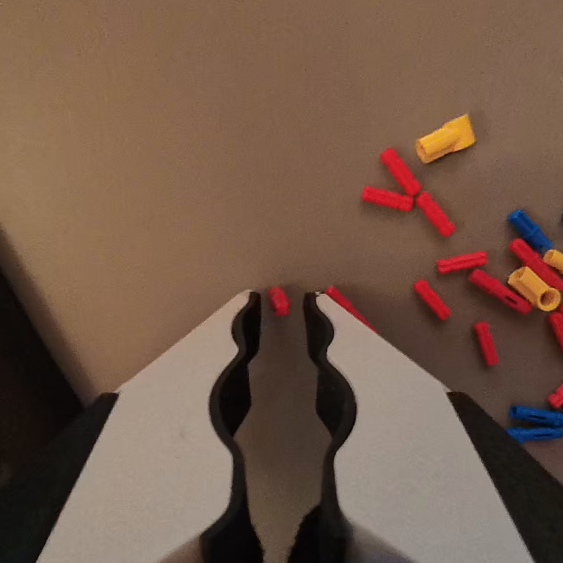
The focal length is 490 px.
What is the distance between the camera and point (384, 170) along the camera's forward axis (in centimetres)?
15.5

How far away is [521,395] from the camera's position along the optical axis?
17.0 centimetres

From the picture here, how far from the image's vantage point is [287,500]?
170 mm

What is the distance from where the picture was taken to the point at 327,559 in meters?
0.070

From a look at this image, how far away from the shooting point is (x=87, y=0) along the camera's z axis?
0.143m

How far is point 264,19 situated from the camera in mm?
147

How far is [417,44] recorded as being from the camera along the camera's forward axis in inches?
5.91

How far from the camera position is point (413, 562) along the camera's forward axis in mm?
60

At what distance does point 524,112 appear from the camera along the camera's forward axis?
6.09 inches
